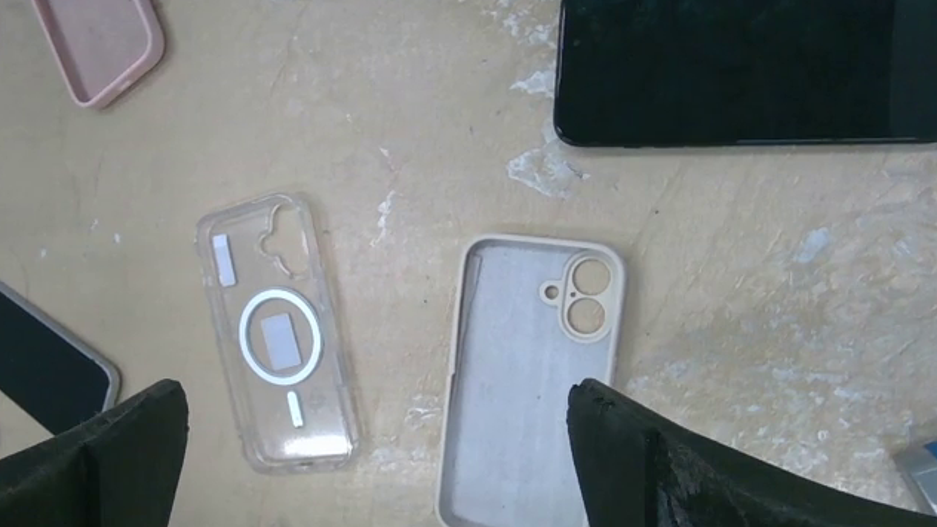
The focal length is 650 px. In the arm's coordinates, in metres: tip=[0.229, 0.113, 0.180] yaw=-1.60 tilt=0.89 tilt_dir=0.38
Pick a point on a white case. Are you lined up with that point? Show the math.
White case: at (522, 357)
Spot straight below the gripper: (541, 327)
Error right in the image ≈ -0.009 m
Error up in the image ≈ -0.014 m
Image right, in the arm's axes = (cos(yaw), sin(yaw)) = (cos(-1.60), sin(-1.60)) = (-0.029, -1.000)
Image up, in the arm's axes = (-sin(yaw), cos(yaw)) = (1.000, -0.029)
Move = error right × image right + error up × image up = -0.009 × (-0.029, -1.000) + (-0.014) × (1.000, -0.029) = (-0.014, 0.009) m
Target = tip + move = (0.229, 0.113) + (-0.014, 0.009) = (0.215, 0.122) m
Length of the move = √((-0.014)² + 0.009²) = 0.017 m
Lined up (within 0.02 m)? 0.017 < 0.02, so yes
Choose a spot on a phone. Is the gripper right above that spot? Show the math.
Phone: at (46, 368)
Spot straight below the gripper: (541, 327)
Error right in the image ≈ -0.335 m
Error up in the image ≈ -0.042 m
Image right, in the arm's axes = (cos(yaw), sin(yaw)) = (cos(-1.60), sin(-1.60)) = (-0.029, -1.000)
Image up, in the arm's axes = (-sin(yaw), cos(yaw)) = (1.000, -0.029)
Move = error right × image right + error up × image up = -0.335 × (-0.029, -1.000) + (-0.042) × (1.000, -0.029) = (-0.032, 0.336) m
Target = tip + move = (0.229, 0.113) + (-0.032, 0.336) = (0.197, 0.449) m
Length of the move = √((-0.032)² + 0.336²) = 0.338 m
Lined up (within 0.02 m)? 0.338 ≥ 0.02, so no
